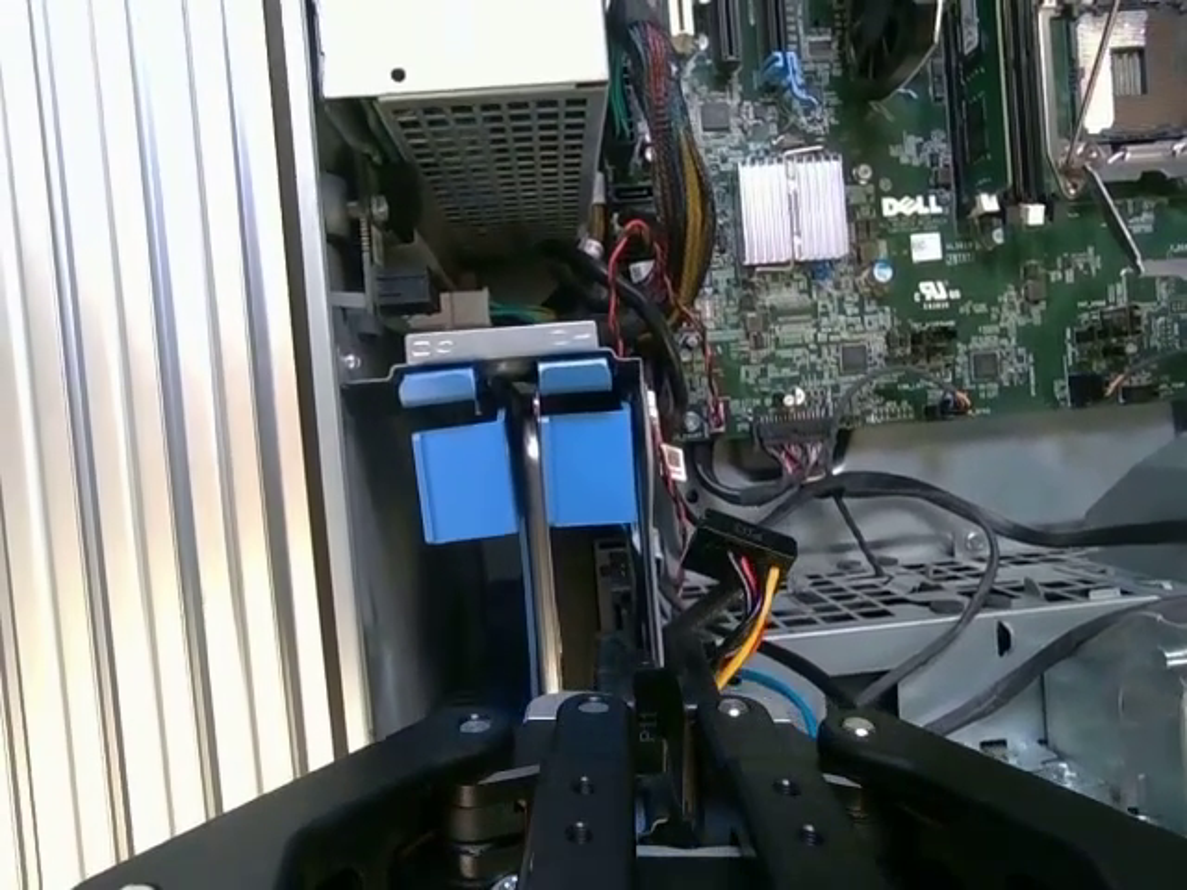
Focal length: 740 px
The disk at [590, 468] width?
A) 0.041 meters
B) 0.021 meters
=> B
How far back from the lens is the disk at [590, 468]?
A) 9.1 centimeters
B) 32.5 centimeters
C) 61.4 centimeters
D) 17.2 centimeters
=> D
